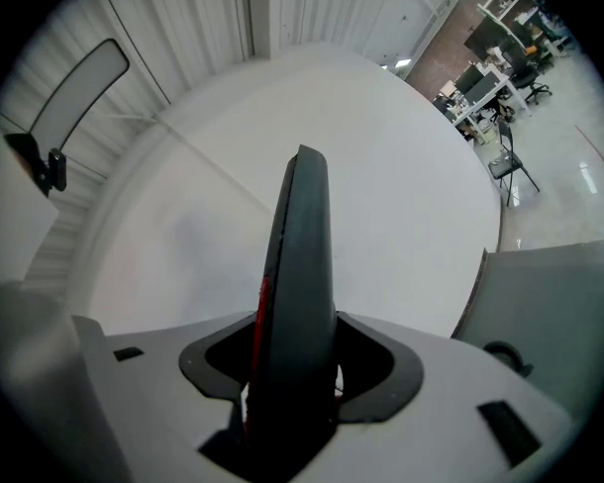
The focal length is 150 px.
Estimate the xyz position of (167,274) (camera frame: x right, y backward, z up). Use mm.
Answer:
(-629, -557, -156)

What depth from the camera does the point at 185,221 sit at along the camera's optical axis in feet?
1.942

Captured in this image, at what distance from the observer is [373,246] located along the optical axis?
2.137 ft

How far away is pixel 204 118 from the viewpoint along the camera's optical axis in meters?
0.658

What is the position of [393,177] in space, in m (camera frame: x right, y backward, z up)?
(0.501, -0.707, 0.350)

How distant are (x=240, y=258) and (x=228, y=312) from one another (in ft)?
0.783

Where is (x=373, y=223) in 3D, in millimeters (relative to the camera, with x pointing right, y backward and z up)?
(339, -664, 86)

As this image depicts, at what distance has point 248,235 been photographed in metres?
0.611

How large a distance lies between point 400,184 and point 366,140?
31.9 cm

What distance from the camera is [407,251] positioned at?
0.665m

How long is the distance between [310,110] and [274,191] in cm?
58.4

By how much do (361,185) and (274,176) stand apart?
42.1 cm

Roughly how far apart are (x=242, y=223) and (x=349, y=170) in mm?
566

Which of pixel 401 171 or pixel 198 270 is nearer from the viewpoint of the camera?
pixel 198 270

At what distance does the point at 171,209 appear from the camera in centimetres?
59.1

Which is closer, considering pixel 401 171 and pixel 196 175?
pixel 196 175

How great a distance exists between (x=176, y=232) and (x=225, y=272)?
0.316 meters

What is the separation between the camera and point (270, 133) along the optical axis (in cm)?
67.4

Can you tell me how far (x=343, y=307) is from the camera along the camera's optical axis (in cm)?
60.9

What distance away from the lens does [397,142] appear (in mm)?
748
